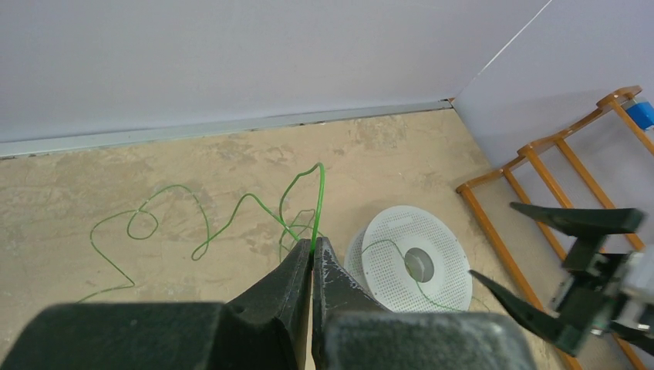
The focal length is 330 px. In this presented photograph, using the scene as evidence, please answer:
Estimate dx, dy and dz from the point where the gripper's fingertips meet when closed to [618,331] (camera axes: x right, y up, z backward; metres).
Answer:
(0.258, -0.101, -0.139)

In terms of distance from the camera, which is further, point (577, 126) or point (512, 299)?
point (577, 126)

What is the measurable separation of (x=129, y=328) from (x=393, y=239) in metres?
0.498

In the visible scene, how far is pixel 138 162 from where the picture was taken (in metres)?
0.482

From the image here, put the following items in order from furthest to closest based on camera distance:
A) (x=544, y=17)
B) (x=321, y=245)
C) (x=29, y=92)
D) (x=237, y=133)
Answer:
(x=544, y=17)
(x=237, y=133)
(x=29, y=92)
(x=321, y=245)

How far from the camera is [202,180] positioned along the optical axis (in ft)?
1.665

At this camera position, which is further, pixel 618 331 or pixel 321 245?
pixel 618 331

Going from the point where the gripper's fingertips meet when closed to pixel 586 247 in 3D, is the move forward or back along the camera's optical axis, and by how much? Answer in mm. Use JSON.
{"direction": "forward", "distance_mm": 185}

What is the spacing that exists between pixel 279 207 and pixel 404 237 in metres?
0.204

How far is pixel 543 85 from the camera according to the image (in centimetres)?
72.6

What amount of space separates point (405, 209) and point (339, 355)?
0.534 meters

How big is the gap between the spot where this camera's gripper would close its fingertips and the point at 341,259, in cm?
39.8

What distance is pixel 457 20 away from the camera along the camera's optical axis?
2.050 ft

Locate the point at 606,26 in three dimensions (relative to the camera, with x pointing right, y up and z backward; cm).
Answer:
(51.7, 30.4, -61.8)

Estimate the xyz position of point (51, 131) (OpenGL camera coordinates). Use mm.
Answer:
(-392, 79, -458)

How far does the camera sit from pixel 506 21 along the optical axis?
2.278 feet

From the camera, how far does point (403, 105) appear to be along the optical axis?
0.807 m

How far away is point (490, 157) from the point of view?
82.8cm

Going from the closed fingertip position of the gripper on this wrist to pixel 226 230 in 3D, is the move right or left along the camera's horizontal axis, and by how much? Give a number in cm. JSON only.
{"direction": "left", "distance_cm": 14.7}

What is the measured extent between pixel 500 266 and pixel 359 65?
0.487m

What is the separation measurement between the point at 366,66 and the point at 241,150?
0.945 ft

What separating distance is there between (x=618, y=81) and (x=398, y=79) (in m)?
0.409

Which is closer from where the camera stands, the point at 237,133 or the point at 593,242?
the point at 593,242

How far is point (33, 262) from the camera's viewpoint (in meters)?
0.380

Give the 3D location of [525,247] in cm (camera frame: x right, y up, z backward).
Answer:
(41.3, -12.6, -70.2)

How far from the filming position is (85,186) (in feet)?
1.440

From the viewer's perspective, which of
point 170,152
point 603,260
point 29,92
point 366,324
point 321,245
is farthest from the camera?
point 170,152
